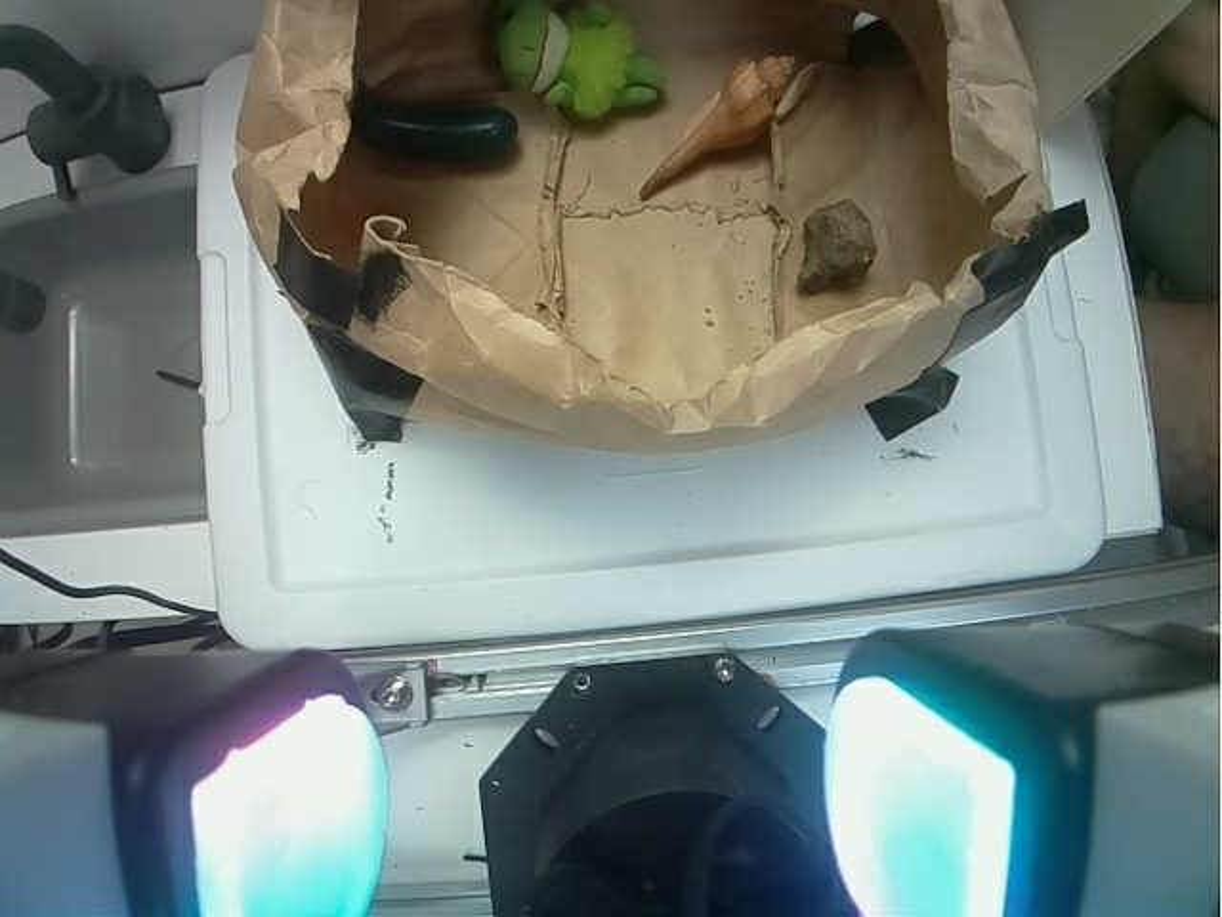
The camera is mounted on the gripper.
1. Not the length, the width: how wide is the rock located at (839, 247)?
3.0 cm.
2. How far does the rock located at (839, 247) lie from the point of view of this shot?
26.6 cm.
